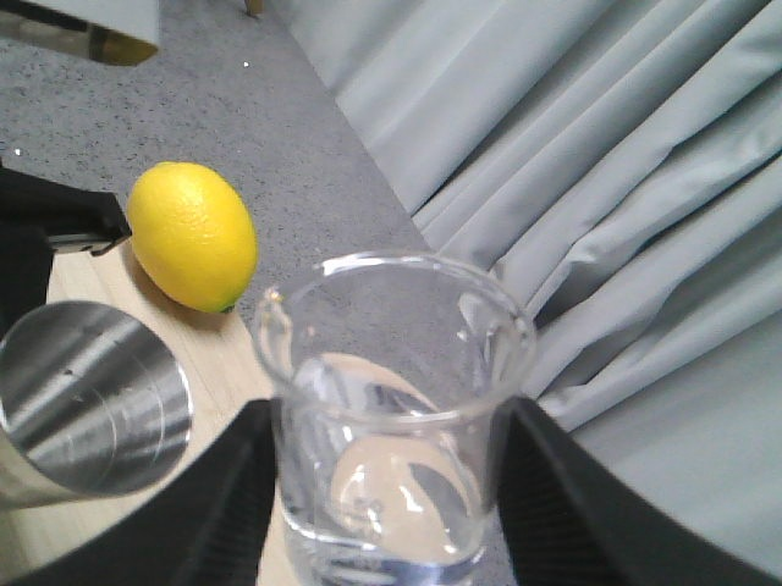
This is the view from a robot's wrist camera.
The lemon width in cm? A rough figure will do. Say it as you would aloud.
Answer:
eight centimetres
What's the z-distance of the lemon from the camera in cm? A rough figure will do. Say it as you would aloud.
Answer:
thirty-one centimetres
